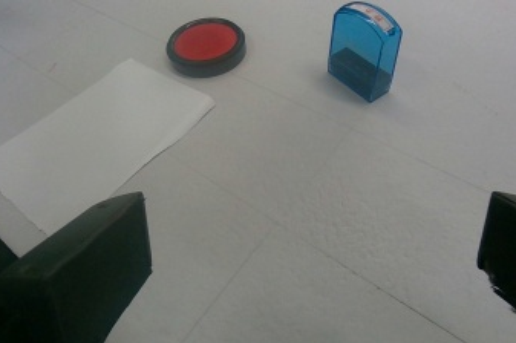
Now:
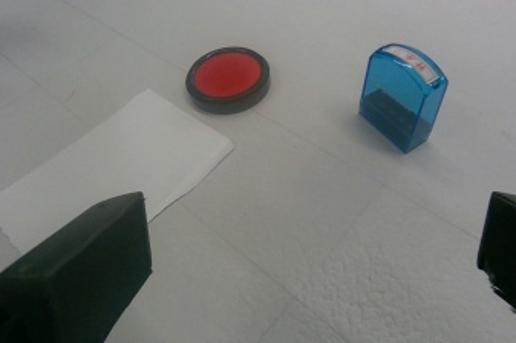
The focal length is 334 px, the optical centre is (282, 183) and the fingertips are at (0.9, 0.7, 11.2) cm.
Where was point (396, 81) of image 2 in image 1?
[358, 34]
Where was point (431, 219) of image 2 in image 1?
[394, 154]
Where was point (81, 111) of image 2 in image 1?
[64, 80]
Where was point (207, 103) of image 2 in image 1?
[188, 67]
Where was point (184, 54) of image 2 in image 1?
[162, 27]
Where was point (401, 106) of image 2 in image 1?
[364, 60]
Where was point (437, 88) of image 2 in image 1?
[392, 35]
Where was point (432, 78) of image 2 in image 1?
[388, 28]
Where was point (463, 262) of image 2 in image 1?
[422, 186]
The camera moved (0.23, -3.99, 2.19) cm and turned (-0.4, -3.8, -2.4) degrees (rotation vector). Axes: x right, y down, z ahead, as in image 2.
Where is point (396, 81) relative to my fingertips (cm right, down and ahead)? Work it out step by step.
Match in image 1: (358, 34)
Lens distortion: small
Corrected for the turn = (358, 34) rotated by (0.4, 3.8, 2.4) degrees = (388, 32)
Shift in y = 32 − 81 = -49 px
Pixels from centre = 32 − 183 = -151 px
Depth = (focal length × move down − pixels from centre × move ahead) ÷ shift = (334 × (-3.99) − (-151) × 2.19) ÷ (-49) = (-1332.66 − (-330.69)) ÷ (-49) = -1001.97 ÷ (-49) = 20.4 cm
Right of the camera = (x − centre x) × depth ÷ focal length = (396 − 282) × 20.4 ÷ 334 = 7.0 cm
Down from the camera = (y − centre y) × depth ÷ focal length = (81 − 183) × 20.4 ÷ 334 = -6.2 cm
From the fingertips = (right, down, depth) − fingertips = (7.0, -6.2, 20.4) − (0.9, 0.7, 11.2) = (6.1, -6.9, 9.2) cm
If I closed now, would that point be between the fingertips? no
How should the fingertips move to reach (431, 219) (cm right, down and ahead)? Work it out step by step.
Match in image 1: (394, 154)
Lens distortion: small
Corrected for the turn = (394, 154) rotated by (0.4, 3.8, 2.4) degrees = (421, 156)
Shift in y = 156 − 219 = -63 px
Pixels from centre = 156 − 183 = -27 px
Depth = (focal length × move down − pixels from centre × move ahead) ÷ shift = (334 × (-3.99) − (-27) × 2.19) ÷ (-63) = (-1332.66 − (-59.13)) ÷ (-63) = -1273.53 ÷ (-63) = 20.2 cm
Right of the camera = (x − centre x) × depth ÷ focal length = (431 − 282) × 20.2 ÷ 334 = 9.0 cm
Down from the camera = (y − centre y) × depth ÷ focal length = (219 − 183) × 20.2 ÷ 334 = 2.2 cm
From the fingertips = (right, down, depth) − fingertips = (9.0, 2.2, 20.2) − (0.9, 0.7, 11.2) = (8.1, 1.5, 9.0) cm
If I closed now, would that point be between the fingertips? no
